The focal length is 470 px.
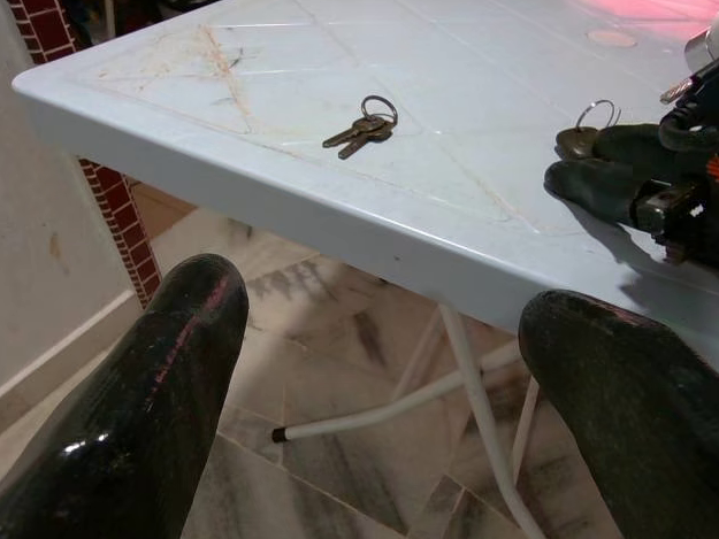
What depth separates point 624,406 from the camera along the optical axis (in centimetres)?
7.0

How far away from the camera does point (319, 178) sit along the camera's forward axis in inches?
10.51

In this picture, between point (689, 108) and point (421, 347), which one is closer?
point (689, 108)

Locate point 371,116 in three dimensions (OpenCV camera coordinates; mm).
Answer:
(8, -102, 310)

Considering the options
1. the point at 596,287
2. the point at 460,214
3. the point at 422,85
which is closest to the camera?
the point at 596,287

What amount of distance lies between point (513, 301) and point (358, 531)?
28.70 inches

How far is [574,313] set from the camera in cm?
8.5

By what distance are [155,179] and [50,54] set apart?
1.873ft

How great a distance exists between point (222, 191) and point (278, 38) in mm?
206

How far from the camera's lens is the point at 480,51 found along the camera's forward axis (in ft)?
1.380

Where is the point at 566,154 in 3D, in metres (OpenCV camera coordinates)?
(0.127, -0.071, 0.285)

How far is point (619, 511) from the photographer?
72mm

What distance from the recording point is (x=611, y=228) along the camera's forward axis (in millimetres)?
243

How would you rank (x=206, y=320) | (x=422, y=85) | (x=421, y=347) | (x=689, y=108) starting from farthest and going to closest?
(x=421, y=347), (x=422, y=85), (x=689, y=108), (x=206, y=320)

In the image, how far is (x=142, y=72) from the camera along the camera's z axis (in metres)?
0.354

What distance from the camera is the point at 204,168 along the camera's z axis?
0.925ft

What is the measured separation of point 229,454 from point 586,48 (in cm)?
84.0

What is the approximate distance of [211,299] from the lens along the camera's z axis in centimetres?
8.1

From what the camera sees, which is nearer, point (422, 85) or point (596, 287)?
point (596, 287)

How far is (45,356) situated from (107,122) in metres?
0.787

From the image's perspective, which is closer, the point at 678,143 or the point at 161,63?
the point at 678,143

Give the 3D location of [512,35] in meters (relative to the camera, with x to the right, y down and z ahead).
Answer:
(0.151, -0.231, 0.457)
